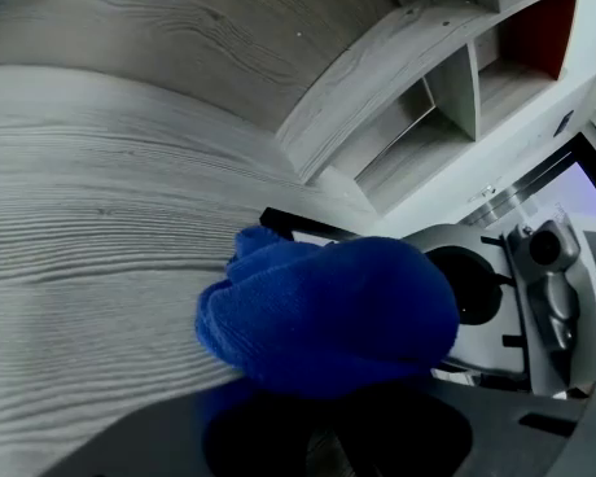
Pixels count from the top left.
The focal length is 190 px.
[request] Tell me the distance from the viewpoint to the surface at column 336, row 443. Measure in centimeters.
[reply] 7.7 cm
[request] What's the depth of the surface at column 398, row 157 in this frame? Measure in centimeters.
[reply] 41.9 cm
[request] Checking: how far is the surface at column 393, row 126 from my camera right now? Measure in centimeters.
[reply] 39.0 cm
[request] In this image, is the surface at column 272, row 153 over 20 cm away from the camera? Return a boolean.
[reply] True
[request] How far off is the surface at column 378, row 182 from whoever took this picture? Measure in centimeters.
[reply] 45.0 cm
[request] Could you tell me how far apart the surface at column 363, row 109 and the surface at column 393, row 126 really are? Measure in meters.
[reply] 0.249 m
